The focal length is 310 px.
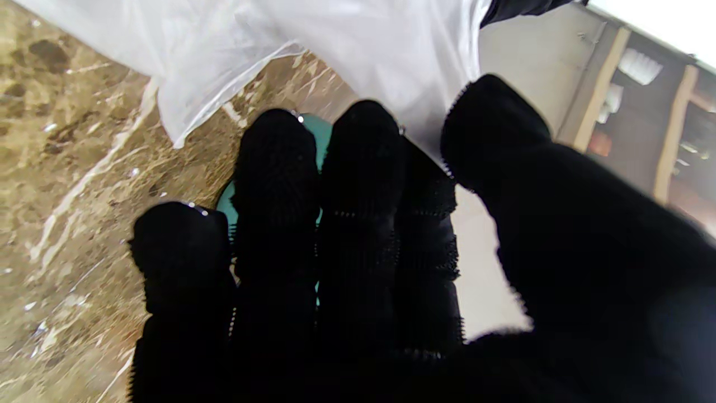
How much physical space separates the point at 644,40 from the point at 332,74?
1068mm

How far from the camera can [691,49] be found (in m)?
0.880

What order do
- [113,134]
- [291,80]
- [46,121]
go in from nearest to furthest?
[46,121]
[113,134]
[291,80]

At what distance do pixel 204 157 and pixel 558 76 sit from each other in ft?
2.962

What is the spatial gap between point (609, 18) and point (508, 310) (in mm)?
911

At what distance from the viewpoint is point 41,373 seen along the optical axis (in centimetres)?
19.4

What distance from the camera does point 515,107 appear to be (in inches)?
2.80

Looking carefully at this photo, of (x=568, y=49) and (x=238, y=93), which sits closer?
(x=238, y=93)

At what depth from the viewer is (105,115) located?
5.26 inches

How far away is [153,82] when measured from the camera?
145 mm

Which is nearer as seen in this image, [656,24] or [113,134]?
[113,134]

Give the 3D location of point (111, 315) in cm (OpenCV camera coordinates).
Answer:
(-17.9, 8.7, 22.8)

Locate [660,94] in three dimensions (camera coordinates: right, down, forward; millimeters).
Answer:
(840, -282, 804)

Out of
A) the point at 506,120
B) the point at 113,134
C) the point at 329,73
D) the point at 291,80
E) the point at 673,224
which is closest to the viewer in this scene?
the point at 673,224

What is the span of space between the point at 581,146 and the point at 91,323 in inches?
36.15

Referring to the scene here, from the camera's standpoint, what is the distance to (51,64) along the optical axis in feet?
0.343

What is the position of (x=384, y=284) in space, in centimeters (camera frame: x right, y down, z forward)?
(1.0, 2.4, 8.5)

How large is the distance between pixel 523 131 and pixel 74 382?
34.3cm

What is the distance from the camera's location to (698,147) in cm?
76.3

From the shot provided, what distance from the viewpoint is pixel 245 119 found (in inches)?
9.19

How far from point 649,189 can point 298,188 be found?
0.949 m

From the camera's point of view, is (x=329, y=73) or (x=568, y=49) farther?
(x=568, y=49)

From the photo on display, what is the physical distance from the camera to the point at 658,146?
0.748 meters
